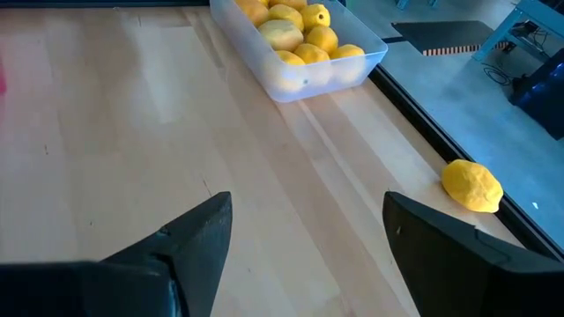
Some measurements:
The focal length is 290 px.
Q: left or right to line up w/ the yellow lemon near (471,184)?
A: right
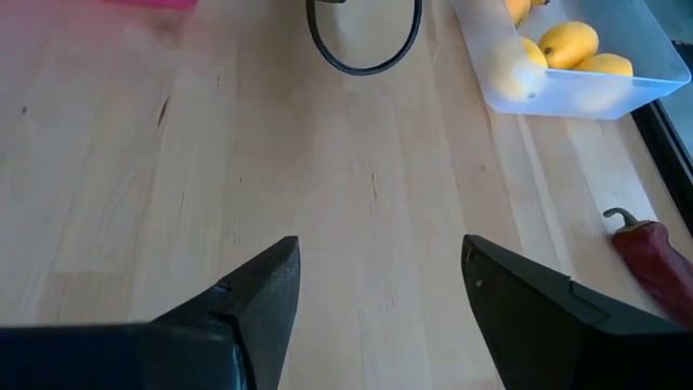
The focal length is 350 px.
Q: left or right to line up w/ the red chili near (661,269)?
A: right
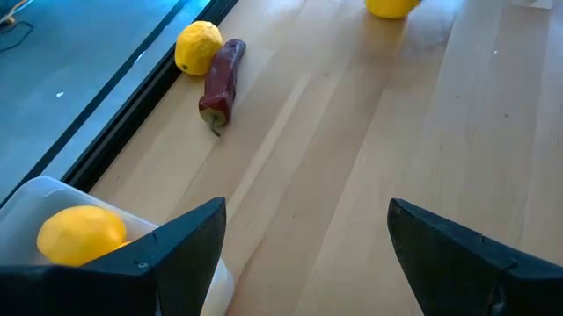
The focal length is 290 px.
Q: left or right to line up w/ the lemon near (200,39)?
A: left
